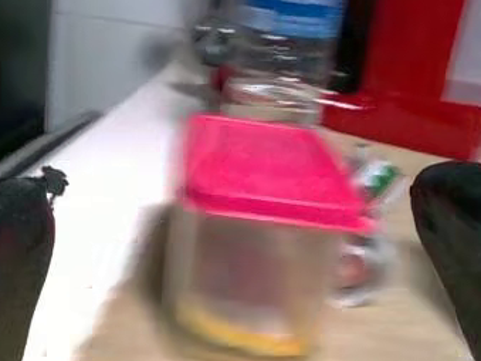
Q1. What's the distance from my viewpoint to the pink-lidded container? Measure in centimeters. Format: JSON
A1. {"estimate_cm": 18.3}

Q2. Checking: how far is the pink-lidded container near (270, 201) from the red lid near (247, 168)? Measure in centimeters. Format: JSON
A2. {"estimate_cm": 2.2}

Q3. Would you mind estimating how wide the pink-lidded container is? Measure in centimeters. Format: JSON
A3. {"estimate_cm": 5.7}

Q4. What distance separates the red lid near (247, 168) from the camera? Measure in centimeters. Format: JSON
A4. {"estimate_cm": 20.3}

